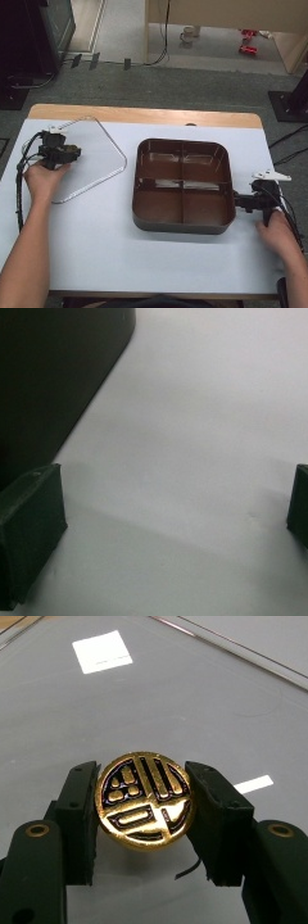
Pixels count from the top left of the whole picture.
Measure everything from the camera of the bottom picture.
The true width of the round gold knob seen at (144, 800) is 3 cm.
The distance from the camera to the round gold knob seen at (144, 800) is 9 cm.
